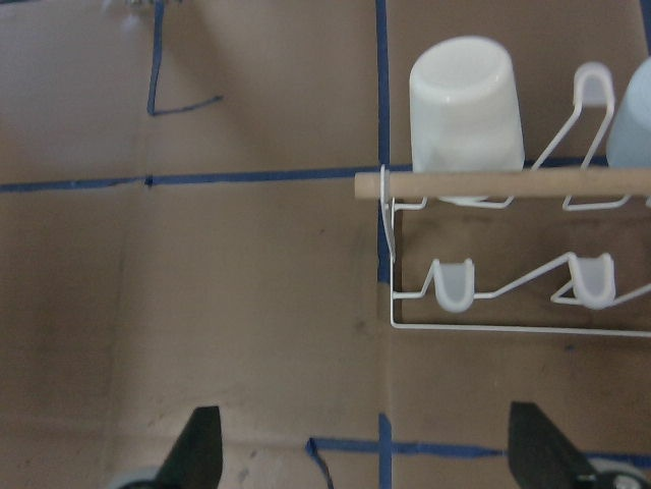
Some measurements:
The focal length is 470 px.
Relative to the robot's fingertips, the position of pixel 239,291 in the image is higher.
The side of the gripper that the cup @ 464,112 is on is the right.
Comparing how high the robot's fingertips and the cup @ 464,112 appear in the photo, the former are lower.
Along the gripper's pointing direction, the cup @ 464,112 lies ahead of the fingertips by 119 millimeters.
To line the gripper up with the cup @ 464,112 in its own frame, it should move 64 millimeters to the right and 119 millimeters up.
